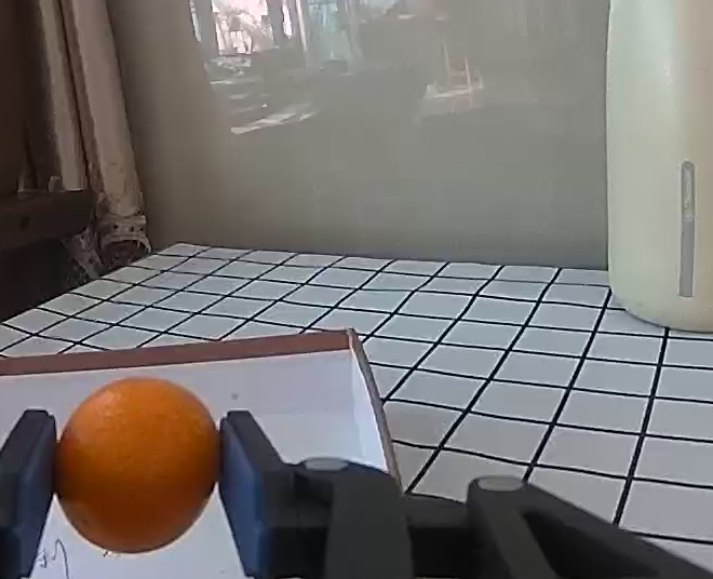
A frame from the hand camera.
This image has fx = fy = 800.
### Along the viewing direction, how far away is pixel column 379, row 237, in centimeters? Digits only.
71.0

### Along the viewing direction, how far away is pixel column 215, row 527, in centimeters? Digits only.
32.7

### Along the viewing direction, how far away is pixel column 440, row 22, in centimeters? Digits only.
62.7

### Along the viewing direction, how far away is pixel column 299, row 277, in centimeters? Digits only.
64.4

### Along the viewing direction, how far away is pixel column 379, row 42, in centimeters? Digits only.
65.6

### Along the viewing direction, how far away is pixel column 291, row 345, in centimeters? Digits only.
40.7

